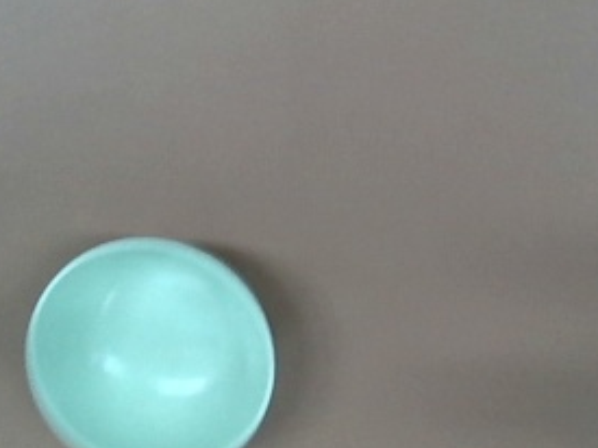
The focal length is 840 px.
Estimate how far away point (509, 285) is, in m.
0.48
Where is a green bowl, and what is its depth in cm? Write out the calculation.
Pixel: (151, 342)
Opposite edges: (27, 359), (272, 359)
Size in the image = 272 - 27 = 245 px
Physical size ~ 13.8 cm
Distance = focal length * physical size / size in the image = 840 * 13.8 / 245 = 47.3 cm
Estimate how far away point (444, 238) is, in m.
0.48
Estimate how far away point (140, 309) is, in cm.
49.9
